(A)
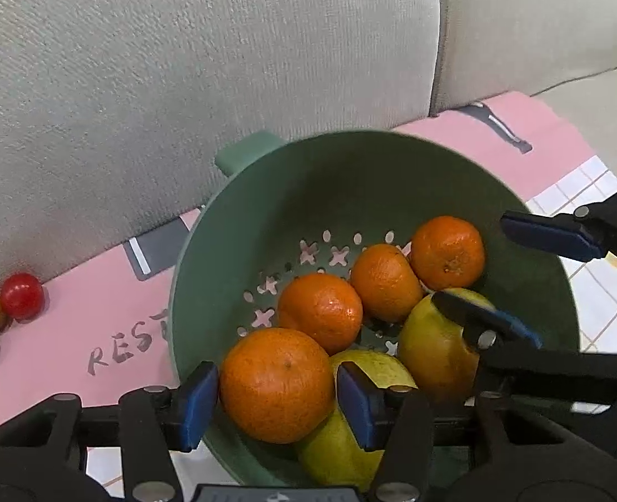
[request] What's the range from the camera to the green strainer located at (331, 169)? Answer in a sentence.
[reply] The depth of the green strainer located at (331, 169) is 22.1 cm.
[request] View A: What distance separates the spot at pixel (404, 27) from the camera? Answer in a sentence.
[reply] The spot at pixel (404, 27) sits 27.9 cm from the camera.
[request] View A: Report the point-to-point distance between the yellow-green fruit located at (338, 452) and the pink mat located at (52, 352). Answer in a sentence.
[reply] distance from the yellow-green fruit located at (338, 452) to the pink mat located at (52, 352) is roughly 17.2 cm
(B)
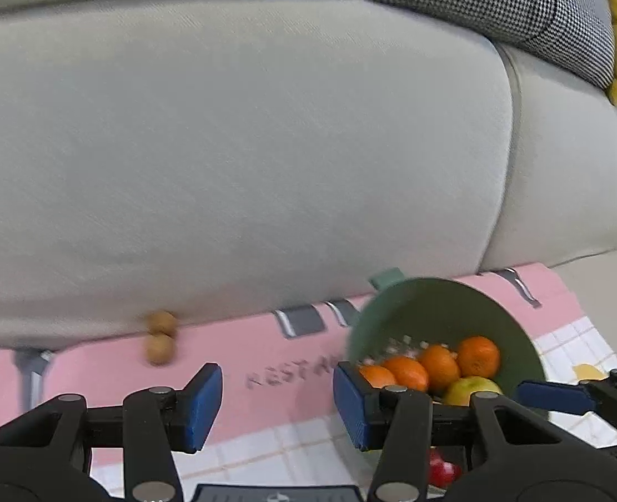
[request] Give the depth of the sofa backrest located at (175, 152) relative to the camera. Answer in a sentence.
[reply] The depth of the sofa backrest located at (175, 152) is 29.4 cm.
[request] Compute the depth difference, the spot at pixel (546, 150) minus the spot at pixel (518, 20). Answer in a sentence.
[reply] Along the viewing axis, the spot at pixel (546, 150) lies beyond the spot at pixel (518, 20) by 7.3 cm.
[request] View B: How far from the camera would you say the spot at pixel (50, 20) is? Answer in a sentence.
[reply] The depth at the spot at pixel (50, 20) is 23.2 cm.
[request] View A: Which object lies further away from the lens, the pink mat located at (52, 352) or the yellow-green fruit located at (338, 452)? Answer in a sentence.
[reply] Of the pink mat located at (52, 352) and the yellow-green fruit located at (338, 452), the more distant from the viewpoint is the pink mat.
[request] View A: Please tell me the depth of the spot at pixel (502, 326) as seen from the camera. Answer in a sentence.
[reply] By my estimate, the spot at pixel (502, 326) is 14.5 cm from the camera.
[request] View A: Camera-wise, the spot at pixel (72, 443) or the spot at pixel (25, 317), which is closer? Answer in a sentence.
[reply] Out of the spot at pixel (72, 443) and the spot at pixel (25, 317), closest to the camera is the spot at pixel (72, 443).
